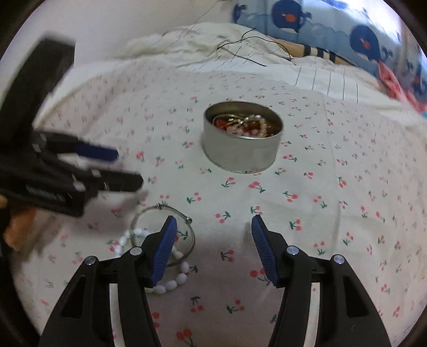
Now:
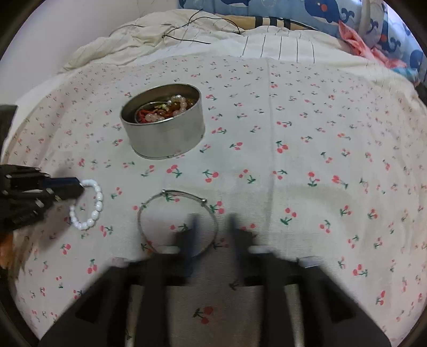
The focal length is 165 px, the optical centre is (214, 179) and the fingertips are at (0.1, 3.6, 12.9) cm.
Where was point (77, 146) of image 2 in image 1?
[133, 138]
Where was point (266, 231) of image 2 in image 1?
[333, 249]
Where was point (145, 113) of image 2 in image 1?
[223, 123]
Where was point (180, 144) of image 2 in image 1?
[258, 162]
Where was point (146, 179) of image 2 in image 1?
[227, 189]
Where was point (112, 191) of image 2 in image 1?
[188, 195]
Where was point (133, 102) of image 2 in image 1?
[213, 109]
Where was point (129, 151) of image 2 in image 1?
[202, 157]
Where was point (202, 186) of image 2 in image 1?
[285, 205]
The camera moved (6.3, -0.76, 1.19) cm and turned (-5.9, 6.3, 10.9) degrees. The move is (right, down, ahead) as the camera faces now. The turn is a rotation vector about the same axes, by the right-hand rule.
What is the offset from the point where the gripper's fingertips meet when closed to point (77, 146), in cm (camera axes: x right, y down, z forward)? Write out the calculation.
Same point in image 1: (133, 138)
Lens distortion: too large to triangulate
Depth ≈ 20.2 cm
Right of the camera ≈ -23.1 cm
Down from the camera ≈ -5.4 cm
From the fingertips = (right, down, depth) − fingertips = (-23.1, -5.4, 20.2) − (0.1, 3.6, 12.9) = (-23.2, -9.0, 7.3) cm
Would the fingertips close on that exact spot? no
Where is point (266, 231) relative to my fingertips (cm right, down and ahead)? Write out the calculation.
Same point in image 1: (333, 249)
Lens distortion: too large to triangulate
Depth ≈ 11.2 cm
Right of the camera ≈ 3.8 cm
Down from the camera ≈ 3.8 cm
From the fingertips = (right, down, depth) − fingertips = (3.8, 3.8, 11.2) − (0.1, 3.6, 12.9) = (3.7, 0.2, -1.7) cm
Would the fingertips close on that exact spot? maybe
